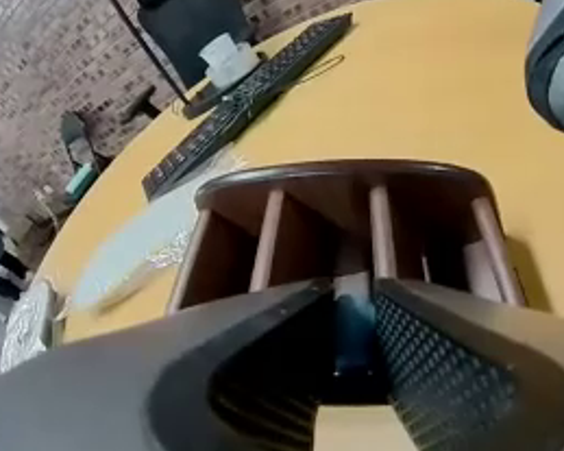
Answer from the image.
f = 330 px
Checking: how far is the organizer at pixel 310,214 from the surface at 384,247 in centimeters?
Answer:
5.4 centimetres
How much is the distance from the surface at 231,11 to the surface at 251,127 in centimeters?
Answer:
103.5 centimetres
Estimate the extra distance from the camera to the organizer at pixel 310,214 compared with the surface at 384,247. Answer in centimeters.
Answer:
4.3 centimetres
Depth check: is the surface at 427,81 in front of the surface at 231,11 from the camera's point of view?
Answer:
yes
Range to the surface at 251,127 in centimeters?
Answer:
47.4 centimetres
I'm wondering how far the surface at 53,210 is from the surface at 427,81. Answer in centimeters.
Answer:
424.7 centimetres
